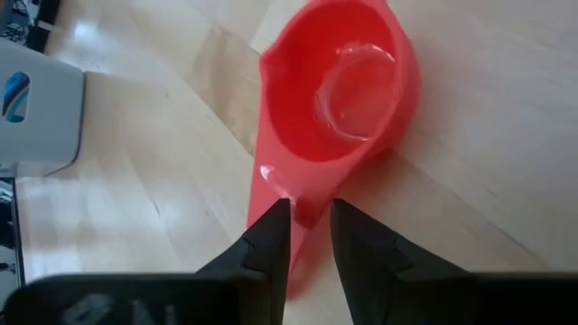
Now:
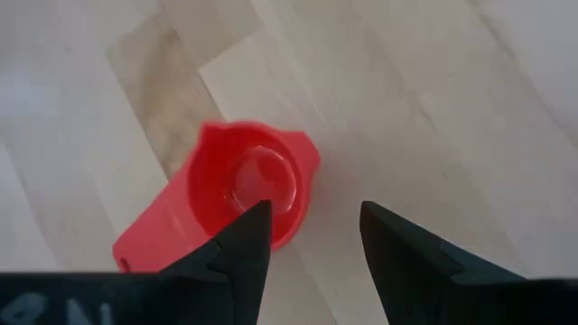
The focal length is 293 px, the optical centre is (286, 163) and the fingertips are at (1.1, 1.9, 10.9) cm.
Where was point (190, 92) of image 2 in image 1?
[247, 66]
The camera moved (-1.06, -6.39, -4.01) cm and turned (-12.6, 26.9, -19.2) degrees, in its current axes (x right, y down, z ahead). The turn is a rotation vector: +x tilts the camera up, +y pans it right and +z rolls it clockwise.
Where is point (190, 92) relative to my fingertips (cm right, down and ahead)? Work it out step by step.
Same point in image 1: (247, 66)
Lens distortion: small
With the camera's turn undone = (247, 66) rotated by (12.6, -26.9, 19.2) degrees = (134, -76)
Disparity in y = -76 - 92 = -168 px
Pixels from centre = -76 - 163 = -239 px
Depth = (focal length × move down - pixels from centre × move ahead) / disparity = (293 × (-6.39) - (-239) × (-4.01)) / (-168) = (-1872.27 - 958.39) / (-168) = -2830.66 / (-168) = 16.8 cm
Right of the camera = (x - centre x) × depth / focal length = (190 - 286) × 16.8 / 293 = -5.5 cm
Down from the camera = (y - centre y) × depth / focal length = (92 - 163) × 16.8 / 293 = -4.1 cm
From the fingertips = (right, down, depth) - fingertips = (-5.5, -4.1, 16.8) - (1.1, 1.9, 10.9) = (-6.6, -6.0, 5.9) cm
Between the fingers? no
